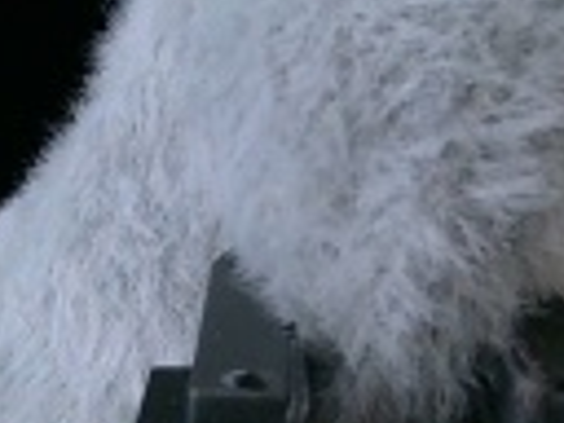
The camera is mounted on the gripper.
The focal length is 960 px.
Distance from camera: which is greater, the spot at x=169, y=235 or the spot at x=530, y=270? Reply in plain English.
The spot at x=169, y=235 is farther.

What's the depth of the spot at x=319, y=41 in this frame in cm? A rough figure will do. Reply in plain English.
Roughly 9 centimeters from the viewpoint.

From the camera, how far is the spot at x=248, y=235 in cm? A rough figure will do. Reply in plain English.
Maybe 9 centimeters.

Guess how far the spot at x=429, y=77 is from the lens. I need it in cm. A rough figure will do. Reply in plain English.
The camera is 8 centimeters from the spot at x=429, y=77.

